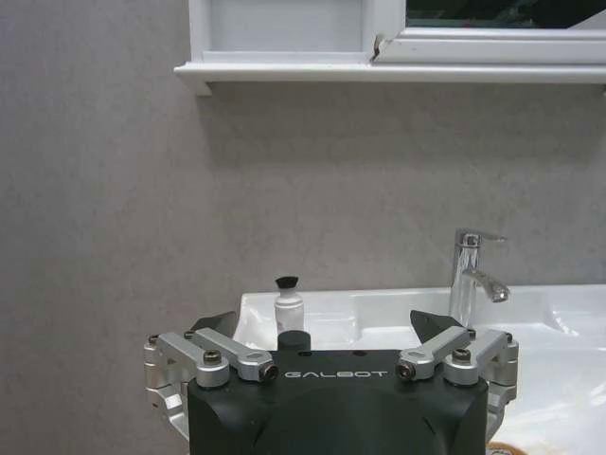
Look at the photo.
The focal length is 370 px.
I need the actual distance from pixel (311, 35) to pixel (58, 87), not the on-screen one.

About 46.0 centimeters.

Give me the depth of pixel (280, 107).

About 67.2 centimeters.

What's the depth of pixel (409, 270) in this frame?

About 72.3 centimeters.

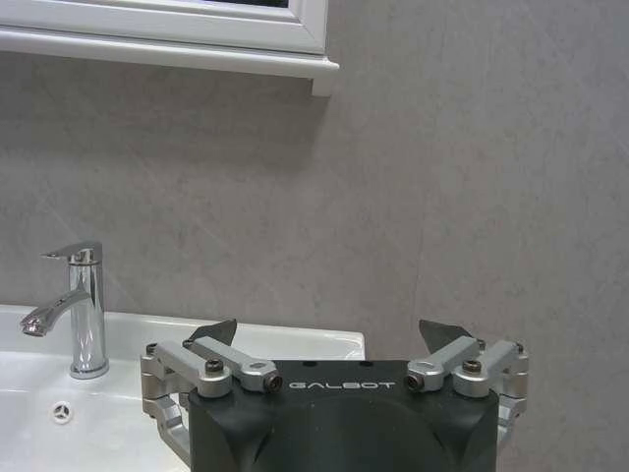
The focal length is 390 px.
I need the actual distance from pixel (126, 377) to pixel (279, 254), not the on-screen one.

About 28.7 centimeters.

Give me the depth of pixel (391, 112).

About 59.0 centimeters.

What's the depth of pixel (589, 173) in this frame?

About 60.6 centimeters.

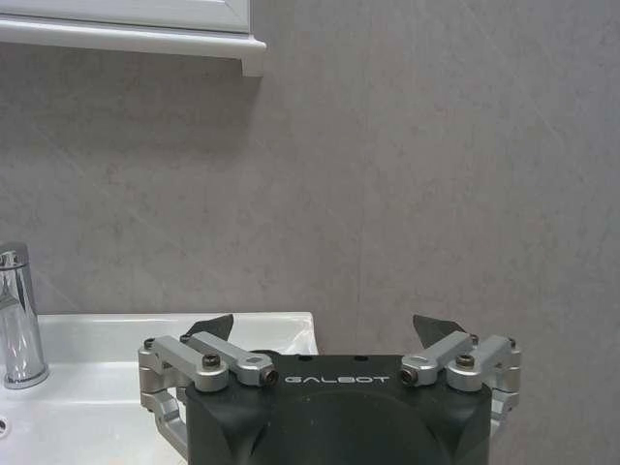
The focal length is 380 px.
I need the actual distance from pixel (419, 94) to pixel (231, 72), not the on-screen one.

About 29.5 centimeters.

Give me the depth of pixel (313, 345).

About 55.8 centimeters.

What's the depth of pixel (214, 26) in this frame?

About 43.9 centimeters.

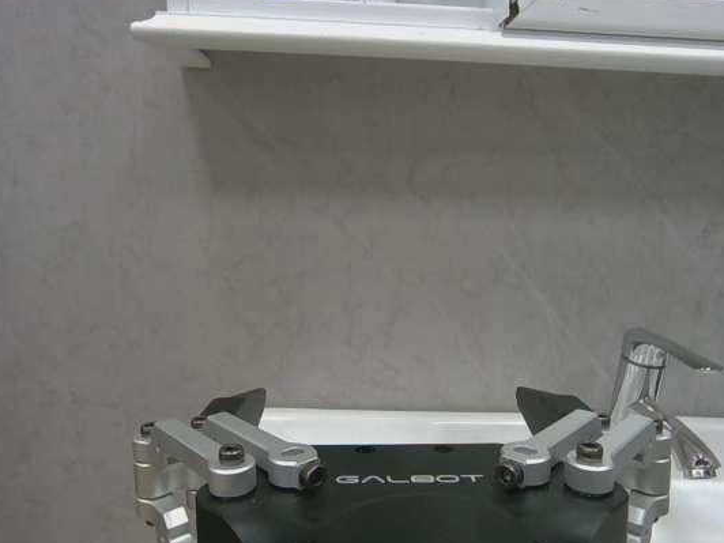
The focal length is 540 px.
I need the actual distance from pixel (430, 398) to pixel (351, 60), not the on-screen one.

About 37.6 centimeters.

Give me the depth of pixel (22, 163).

About 55.4 centimeters.

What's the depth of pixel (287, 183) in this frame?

About 56.2 centimeters.

